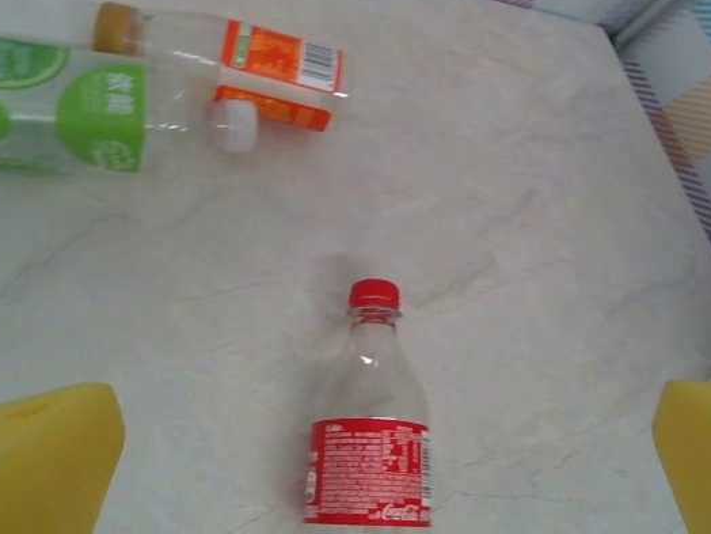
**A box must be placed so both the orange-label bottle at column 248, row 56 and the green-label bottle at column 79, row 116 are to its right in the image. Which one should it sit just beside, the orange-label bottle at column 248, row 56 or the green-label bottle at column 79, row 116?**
The green-label bottle

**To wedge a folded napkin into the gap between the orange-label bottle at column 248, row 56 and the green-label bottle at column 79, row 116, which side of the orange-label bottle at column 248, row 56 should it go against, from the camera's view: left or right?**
Left

